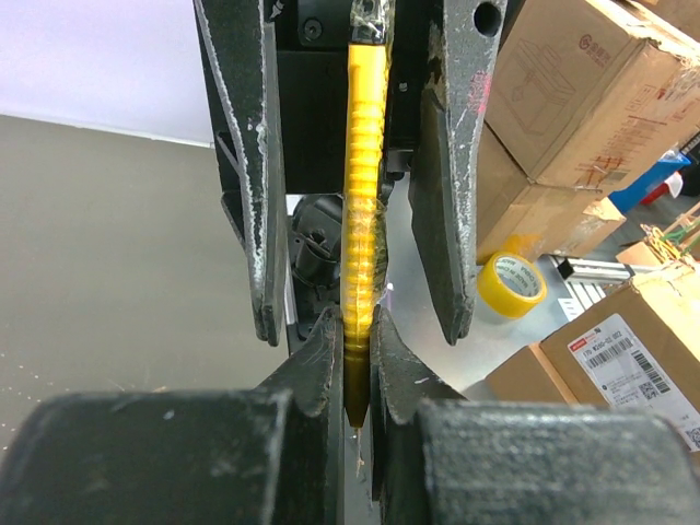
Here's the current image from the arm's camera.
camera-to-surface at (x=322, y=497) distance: 6.6 cm
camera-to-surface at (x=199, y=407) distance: 3.3 cm
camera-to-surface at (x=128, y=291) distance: 47.2 cm
